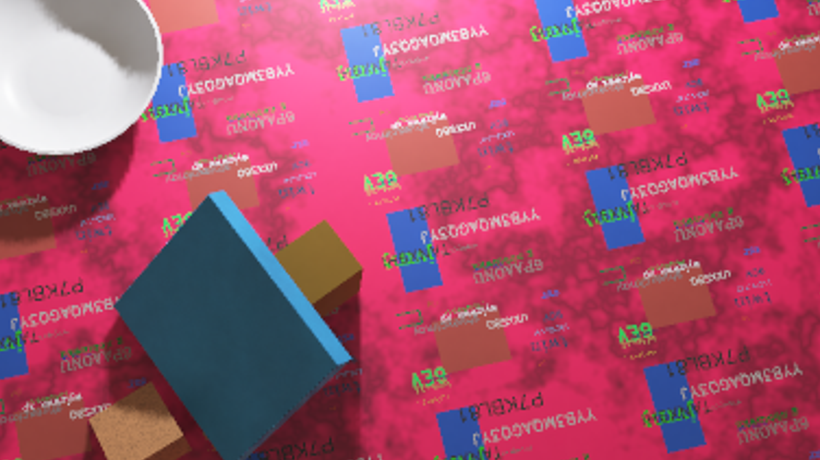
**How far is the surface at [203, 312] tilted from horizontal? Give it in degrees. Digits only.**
44

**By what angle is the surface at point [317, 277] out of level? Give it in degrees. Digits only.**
0

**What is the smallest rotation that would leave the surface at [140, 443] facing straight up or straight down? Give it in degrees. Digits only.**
49

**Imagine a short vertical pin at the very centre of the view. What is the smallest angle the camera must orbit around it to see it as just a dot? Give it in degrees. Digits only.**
18

